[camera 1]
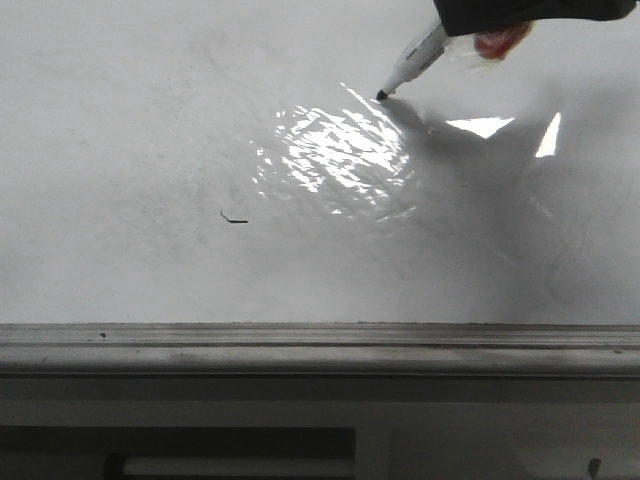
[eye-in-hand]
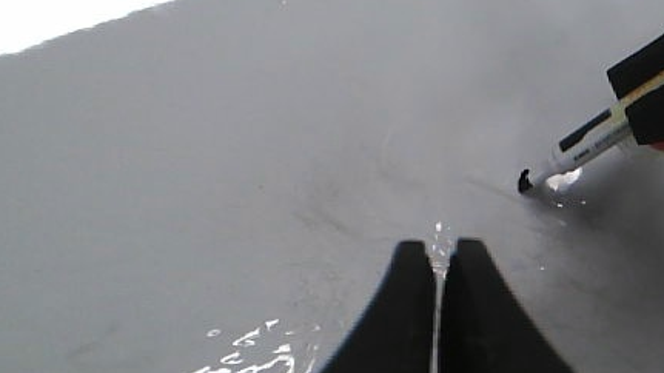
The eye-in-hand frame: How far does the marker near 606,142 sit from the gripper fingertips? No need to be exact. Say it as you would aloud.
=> Two hundred forty-eight millimetres.
